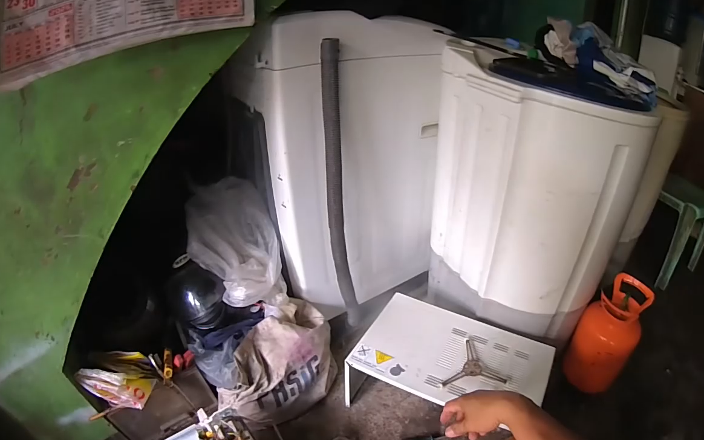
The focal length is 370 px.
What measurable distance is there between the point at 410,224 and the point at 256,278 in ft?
1.554

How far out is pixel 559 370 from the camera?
0.968m

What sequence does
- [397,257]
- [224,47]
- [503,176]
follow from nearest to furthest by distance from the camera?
[224,47] < [503,176] < [397,257]

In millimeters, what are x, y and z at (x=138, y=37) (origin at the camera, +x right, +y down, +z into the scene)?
(-316, -267, 424)

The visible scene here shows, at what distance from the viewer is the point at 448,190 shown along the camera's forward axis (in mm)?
926

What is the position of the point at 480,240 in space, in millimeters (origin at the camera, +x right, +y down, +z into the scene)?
(304, 47, 847)

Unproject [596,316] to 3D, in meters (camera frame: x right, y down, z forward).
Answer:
(0.658, 0.250, 0.825)

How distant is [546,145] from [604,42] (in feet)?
1.433

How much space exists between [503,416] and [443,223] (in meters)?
0.616

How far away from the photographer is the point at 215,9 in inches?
19.18

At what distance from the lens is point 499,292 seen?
2.802ft

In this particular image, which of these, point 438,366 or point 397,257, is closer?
point 438,366

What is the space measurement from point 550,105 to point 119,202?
31.02 inches

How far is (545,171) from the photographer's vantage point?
645mm

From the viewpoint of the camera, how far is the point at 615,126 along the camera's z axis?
0.559 metres

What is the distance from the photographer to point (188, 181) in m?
1.008

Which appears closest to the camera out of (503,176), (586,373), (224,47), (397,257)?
(224,47)

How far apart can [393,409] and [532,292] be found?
19.60 inches

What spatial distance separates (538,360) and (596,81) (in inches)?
26.80

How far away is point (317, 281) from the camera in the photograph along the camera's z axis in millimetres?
988

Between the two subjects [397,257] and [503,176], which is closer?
[503,176]

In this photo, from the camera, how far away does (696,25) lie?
124.8 centimetres
